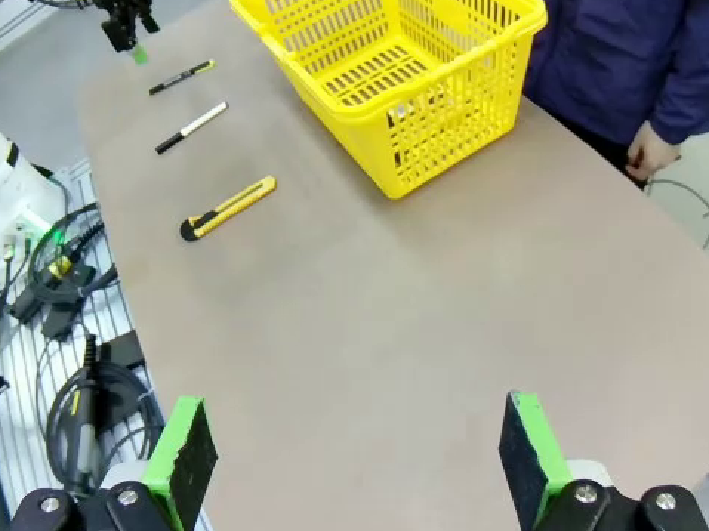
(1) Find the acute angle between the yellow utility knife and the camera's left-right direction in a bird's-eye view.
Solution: about 25°
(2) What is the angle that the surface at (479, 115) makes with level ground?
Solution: about 81°
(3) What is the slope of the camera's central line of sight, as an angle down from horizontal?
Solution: about 57°
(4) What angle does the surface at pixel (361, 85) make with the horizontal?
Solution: about 2°
